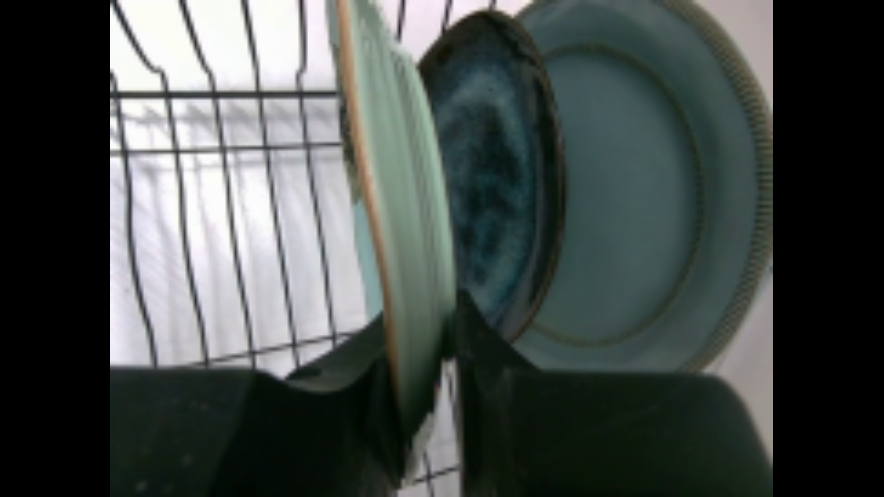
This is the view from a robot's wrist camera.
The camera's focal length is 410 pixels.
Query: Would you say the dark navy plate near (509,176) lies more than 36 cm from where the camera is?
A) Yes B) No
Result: B
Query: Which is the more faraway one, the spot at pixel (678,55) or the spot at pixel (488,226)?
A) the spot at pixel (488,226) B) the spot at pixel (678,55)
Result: A
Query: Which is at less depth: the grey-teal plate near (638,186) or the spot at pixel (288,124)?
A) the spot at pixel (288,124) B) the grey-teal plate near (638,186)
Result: B
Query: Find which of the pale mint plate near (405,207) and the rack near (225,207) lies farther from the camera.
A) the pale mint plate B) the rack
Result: B
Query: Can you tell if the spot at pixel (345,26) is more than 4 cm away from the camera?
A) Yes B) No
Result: A
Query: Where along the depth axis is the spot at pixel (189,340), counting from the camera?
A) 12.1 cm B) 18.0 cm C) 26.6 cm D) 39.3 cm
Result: C
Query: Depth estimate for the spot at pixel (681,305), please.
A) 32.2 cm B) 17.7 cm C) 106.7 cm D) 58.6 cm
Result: B
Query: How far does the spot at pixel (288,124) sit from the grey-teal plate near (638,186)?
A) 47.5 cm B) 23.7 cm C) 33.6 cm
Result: B
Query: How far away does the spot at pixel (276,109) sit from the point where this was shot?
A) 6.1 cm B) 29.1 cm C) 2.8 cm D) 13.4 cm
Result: B
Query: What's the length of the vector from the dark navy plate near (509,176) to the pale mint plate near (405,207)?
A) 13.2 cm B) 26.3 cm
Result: A
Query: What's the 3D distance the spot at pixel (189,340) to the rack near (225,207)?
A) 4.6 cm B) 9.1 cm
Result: B
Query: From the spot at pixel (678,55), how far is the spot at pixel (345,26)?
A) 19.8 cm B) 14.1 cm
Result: B
